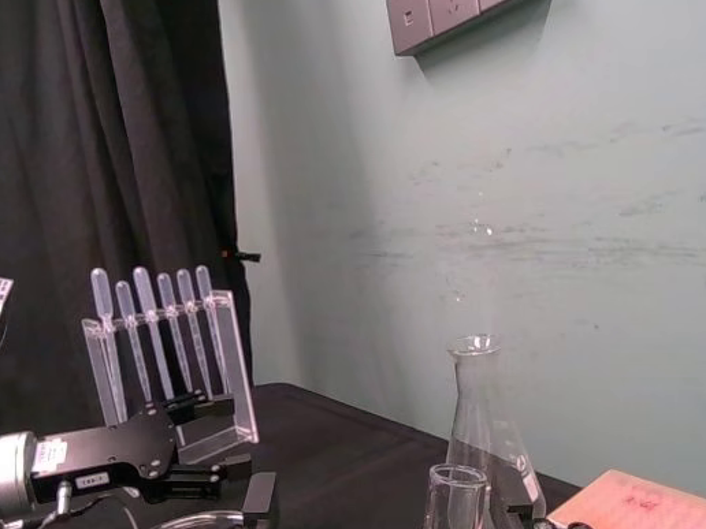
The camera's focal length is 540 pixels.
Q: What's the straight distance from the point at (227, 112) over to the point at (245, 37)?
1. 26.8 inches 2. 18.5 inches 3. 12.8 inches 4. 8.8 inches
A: 4
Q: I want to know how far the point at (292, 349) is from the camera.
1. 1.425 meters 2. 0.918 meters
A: 1
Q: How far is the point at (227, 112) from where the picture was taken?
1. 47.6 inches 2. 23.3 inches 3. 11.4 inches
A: 1
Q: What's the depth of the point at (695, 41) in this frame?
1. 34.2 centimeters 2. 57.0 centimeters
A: 2
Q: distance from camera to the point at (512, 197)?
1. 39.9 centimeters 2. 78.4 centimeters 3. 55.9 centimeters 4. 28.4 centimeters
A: 2
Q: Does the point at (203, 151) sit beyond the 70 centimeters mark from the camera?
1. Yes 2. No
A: 1
